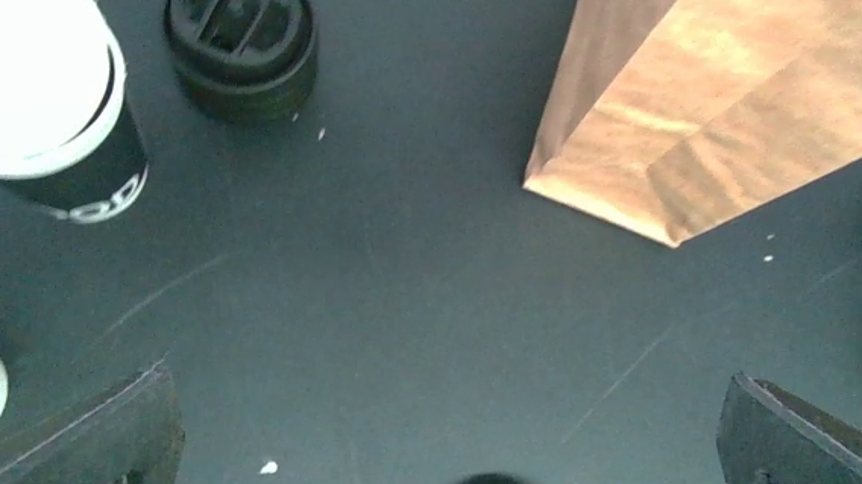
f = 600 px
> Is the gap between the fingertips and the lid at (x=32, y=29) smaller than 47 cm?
yes
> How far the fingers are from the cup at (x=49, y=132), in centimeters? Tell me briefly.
approx 21.9 cm
